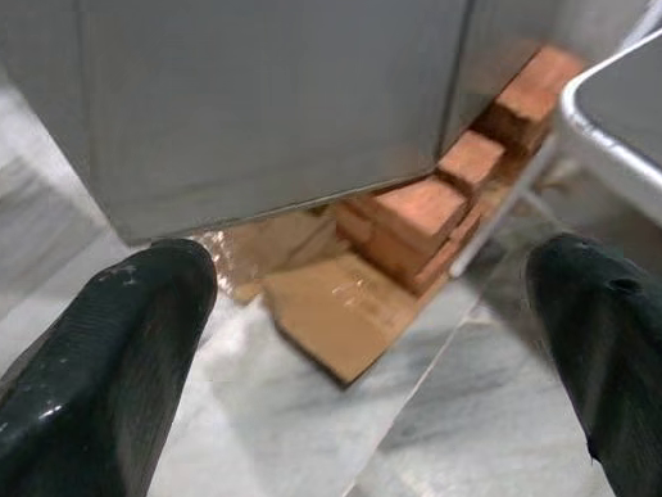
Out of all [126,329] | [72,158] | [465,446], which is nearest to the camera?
[126,329]

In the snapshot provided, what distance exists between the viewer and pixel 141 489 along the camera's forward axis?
7.8 centimetres

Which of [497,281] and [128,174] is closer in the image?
[128,174]

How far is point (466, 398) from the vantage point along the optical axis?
796 millimetres

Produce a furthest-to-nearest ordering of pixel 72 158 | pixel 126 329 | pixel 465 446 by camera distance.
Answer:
1. pixel 465 446
2. pixel 72 158
3. pixel 126 329

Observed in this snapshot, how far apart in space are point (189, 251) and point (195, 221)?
57.2 cm

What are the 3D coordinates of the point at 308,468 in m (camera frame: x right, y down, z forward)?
(-0.033, 0.314, 0.756)

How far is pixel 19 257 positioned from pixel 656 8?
42.28 inches

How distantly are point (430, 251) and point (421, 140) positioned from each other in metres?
0.170

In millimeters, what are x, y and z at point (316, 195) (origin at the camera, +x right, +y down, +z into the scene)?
(-21, -71, 708)

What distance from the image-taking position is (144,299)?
72 millimetres

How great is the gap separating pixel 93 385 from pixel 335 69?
510mm

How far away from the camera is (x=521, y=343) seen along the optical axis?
2.745 feet

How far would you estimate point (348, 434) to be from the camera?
0.777 meters

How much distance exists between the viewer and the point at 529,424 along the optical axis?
2.536 feet

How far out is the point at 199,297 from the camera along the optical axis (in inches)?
3.75

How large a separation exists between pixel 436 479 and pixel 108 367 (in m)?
0.767

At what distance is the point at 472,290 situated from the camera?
88.5 centimetres

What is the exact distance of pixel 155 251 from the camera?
0.287 ft

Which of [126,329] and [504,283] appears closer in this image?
[126,329]

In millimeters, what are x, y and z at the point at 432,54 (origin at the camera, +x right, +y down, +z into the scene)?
(113, -216, 576)

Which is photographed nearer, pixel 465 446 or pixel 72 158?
pixel 72 158
